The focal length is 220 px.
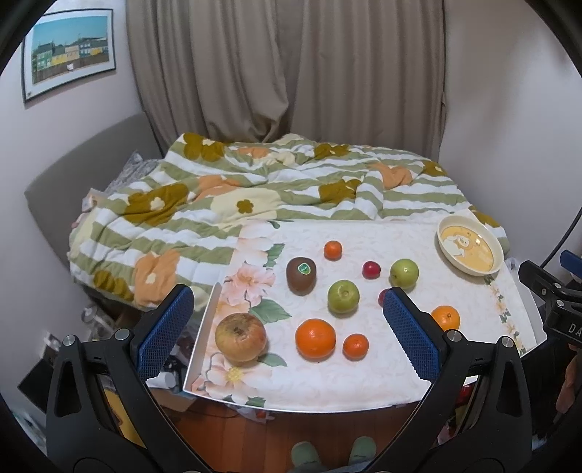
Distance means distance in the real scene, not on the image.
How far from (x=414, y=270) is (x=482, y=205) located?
3.304 feet

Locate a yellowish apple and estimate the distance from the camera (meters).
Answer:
(241, 337), 0.257 meters

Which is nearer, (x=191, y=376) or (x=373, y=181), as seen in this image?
(x=191, y=376)

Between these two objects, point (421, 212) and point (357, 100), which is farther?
point (357, 100)

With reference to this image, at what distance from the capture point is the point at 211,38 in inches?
38.51

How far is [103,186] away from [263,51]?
1.197m

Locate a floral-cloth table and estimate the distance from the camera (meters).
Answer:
(364, 382), 0.245 meters

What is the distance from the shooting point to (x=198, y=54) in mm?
1031

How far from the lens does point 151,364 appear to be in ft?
0.201

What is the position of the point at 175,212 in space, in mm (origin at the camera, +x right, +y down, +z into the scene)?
(-503, -45, 900)

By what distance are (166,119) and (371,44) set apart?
4.928ft

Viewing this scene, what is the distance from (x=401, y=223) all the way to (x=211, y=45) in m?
1.434

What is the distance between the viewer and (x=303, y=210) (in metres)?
0.862

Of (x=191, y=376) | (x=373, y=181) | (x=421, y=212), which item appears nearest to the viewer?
(x=191, y=376)

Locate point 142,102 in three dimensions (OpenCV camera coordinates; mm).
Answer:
(-1084, -885, 1213)

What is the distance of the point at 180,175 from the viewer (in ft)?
3.394

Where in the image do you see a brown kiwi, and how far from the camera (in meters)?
(301,275), 0.364 meters

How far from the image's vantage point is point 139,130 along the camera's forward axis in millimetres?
1219

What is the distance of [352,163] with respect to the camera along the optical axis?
3.780ft

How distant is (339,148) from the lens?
1.349 metres

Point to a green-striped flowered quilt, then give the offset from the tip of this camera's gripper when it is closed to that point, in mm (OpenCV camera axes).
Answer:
(255, 197), offset (-138, -137, 759)
